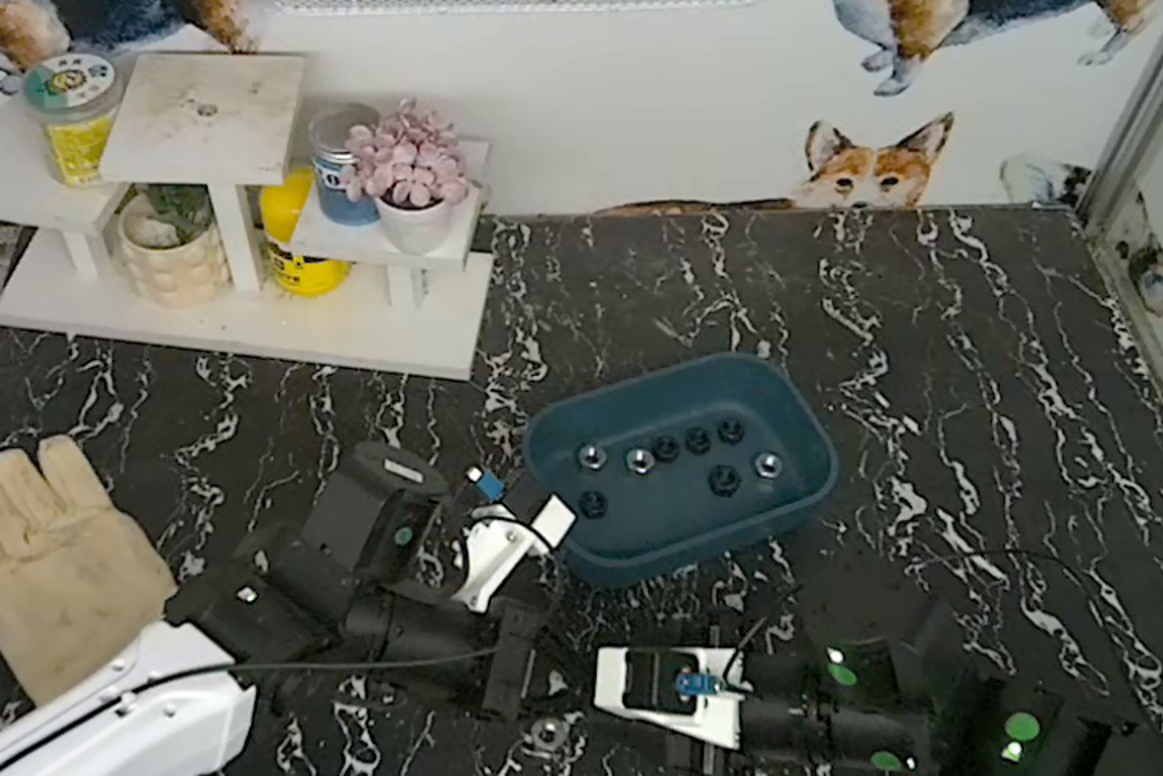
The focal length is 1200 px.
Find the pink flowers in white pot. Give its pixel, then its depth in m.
(410, 164), 0.915 m
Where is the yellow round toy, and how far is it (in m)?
(283, 204), 1.065 m
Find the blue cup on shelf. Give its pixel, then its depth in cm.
(330, 125), 98.5 cm
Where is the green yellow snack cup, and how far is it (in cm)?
(75, 95), 99.5 cm
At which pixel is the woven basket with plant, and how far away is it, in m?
(175, 253), 1.106 m
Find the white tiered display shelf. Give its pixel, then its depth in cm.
(205, 232), 110.8 cm
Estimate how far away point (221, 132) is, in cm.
99.4
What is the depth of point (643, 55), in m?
1.133
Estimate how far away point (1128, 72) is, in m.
1.153
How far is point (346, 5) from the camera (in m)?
0.921
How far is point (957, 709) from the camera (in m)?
0.604
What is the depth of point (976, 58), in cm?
114.3
